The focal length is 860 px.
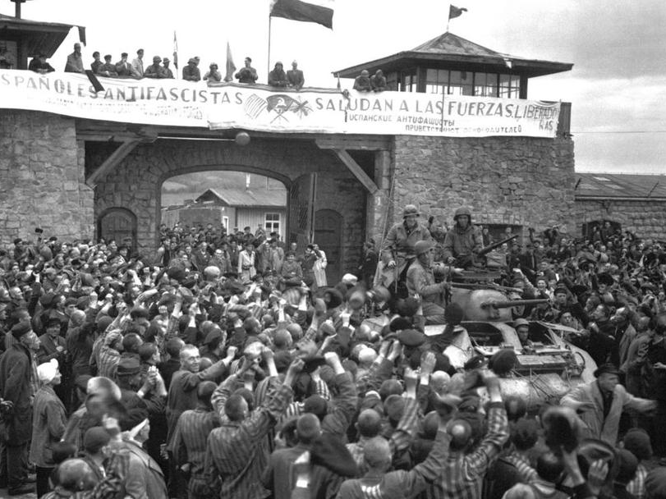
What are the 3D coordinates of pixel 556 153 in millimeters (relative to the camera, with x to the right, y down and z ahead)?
(6579, -2819, 25311)

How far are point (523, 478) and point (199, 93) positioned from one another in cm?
1736

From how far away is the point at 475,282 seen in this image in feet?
39.3

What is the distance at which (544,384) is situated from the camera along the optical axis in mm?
9758

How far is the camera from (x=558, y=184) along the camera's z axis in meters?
25.3

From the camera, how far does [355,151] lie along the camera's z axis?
25.5 metres

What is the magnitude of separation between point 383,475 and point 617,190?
1035 inches

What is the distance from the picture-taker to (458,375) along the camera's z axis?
23.6ft

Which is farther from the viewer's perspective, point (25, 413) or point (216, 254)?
point (216, 254)

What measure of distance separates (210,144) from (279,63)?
150 inches

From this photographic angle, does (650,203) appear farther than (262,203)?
No

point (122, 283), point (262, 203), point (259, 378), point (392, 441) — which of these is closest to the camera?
point (392, 441)

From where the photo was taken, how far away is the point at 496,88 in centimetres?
2582

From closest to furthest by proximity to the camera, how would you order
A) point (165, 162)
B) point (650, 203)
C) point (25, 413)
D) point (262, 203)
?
point (25, 413) < point (165, 162) < point (650, 203) < point (262, 203)

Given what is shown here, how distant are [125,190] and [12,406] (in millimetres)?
15677

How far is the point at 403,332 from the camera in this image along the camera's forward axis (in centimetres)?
740

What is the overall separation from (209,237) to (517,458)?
18638 millimetres

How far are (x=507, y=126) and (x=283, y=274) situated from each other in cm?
856

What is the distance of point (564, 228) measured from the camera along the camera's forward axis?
83.4 feet

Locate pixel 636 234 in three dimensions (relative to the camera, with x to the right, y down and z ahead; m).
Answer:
(10.10, -0.51, 28.68)

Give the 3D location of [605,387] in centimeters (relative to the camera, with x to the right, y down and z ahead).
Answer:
(245, 124, 774)

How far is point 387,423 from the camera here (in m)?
6.27
